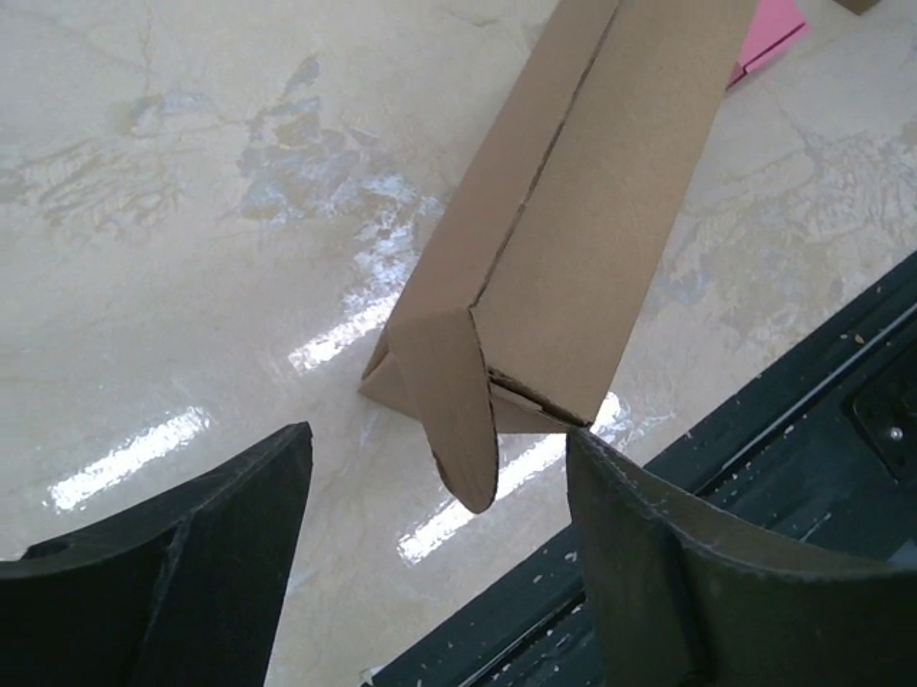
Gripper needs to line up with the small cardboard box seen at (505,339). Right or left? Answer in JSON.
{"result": "right"}
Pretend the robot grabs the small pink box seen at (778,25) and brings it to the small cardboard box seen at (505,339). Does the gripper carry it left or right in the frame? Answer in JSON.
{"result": "left"}
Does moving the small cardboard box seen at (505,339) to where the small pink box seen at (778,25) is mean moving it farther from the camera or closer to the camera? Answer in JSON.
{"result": "farther"}
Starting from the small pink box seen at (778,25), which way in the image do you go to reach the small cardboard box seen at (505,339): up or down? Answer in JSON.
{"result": "down"}
